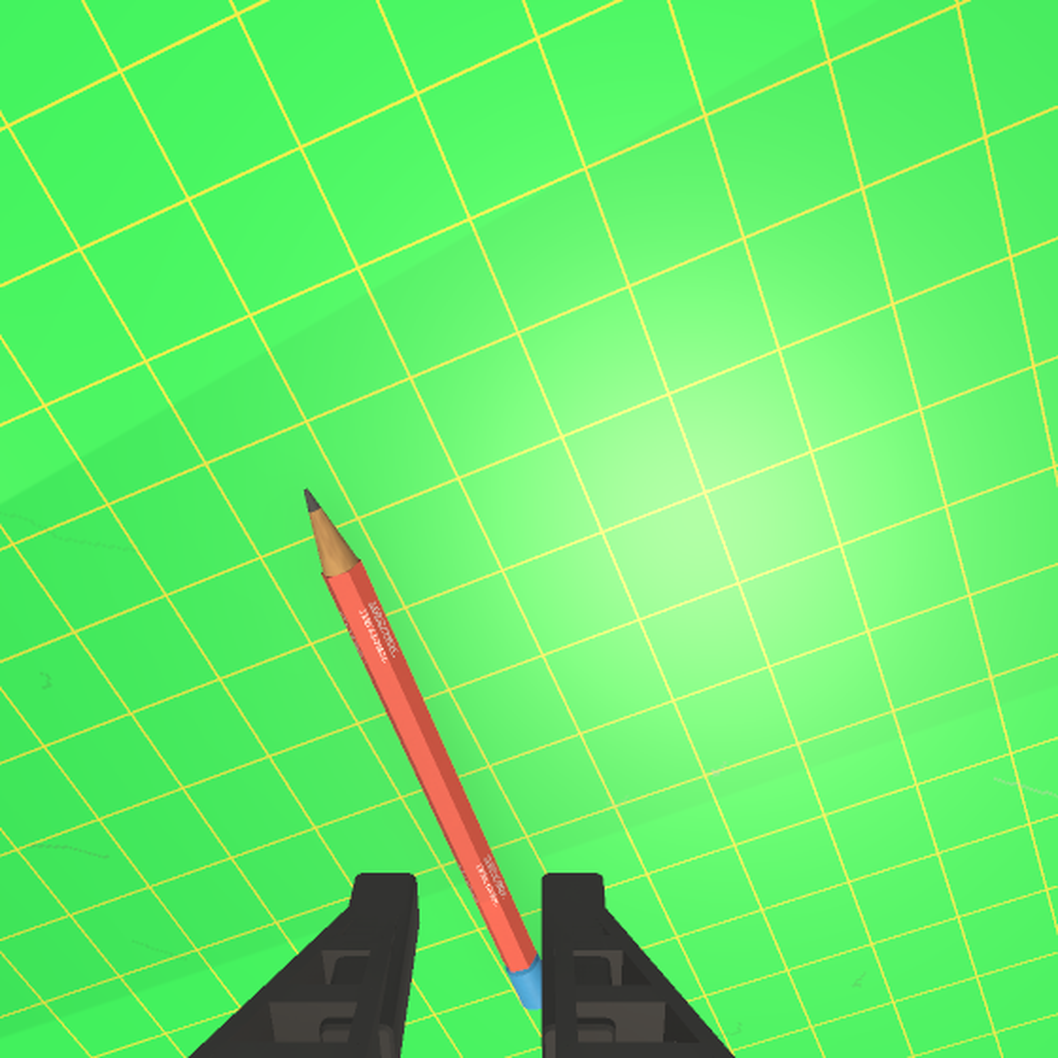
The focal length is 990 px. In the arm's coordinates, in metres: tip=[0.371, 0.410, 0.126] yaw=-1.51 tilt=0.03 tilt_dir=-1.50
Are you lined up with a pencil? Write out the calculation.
Pencil: pixel (426, 752)
Spot straight below the gripper: (484, 759)
Offset right in the image ≈ -0.011 m
Offset up in the image ≈ 0.007 m
Image right, in the arm's axes = (cos(yaw), sin(yaw)) = (cos(-1.51), sin(-1.51)) = (0.061, -0.998)
Image up, in the arm's axes = (-sin(yaw), cos(yaw)) = (0.998, 0.061)
Move = offset right · image right + offset up · image up = -0.011 · (0.061, -0.998) + 0.007 · (0.998, 0.061) = (0.006, 0.011) m
New position = tip + move = (0.371, 0.410) + (0.006, 0.011) = (0.377, 0.421) m
Length of the move = √(0.006² + 0.011²) = 0.013 m
Lined up (within 0.02 m)? 0.013 < 0.02, so yes
